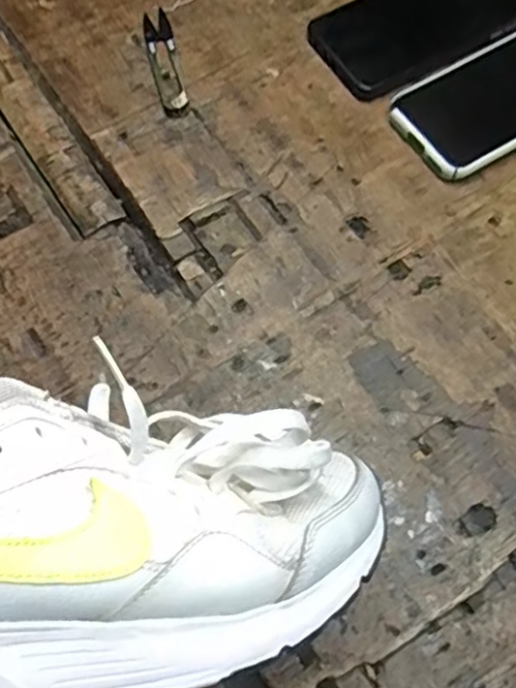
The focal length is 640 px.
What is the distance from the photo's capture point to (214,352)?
382 mm

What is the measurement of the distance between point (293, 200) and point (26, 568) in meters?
0.302

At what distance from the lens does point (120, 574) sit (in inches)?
8.02

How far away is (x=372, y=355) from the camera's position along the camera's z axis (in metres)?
0.378

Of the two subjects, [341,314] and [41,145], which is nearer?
[341,314]

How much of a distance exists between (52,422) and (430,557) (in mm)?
208

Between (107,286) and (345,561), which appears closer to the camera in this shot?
(345,561)

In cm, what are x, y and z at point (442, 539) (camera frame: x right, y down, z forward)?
(9.7, 10.3, 33.0)

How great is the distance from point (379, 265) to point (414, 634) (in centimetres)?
21.5

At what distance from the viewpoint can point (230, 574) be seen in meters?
0.219

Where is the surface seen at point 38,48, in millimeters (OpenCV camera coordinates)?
(-161, -215, 494)

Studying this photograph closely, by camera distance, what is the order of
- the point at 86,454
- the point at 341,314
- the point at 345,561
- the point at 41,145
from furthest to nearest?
1. the point at 41,145
2. the point at 341,314
3. the point at 345,561
4. the point at 86,454

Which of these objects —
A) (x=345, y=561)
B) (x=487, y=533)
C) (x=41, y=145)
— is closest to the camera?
(x=345, y=561)

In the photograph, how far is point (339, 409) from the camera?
1.193 feet

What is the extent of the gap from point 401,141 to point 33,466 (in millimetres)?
341

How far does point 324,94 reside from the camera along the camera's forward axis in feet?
1.540

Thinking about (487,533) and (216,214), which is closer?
(487,533)

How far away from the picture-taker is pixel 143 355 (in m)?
0.382

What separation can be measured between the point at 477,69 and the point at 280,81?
13.8 centimetres

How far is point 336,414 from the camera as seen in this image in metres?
0.362

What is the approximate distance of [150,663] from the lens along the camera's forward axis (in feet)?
0.684

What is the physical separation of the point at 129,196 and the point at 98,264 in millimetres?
54

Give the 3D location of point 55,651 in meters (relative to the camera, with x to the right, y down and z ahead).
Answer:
(-0.064, 0.097, 0.198)
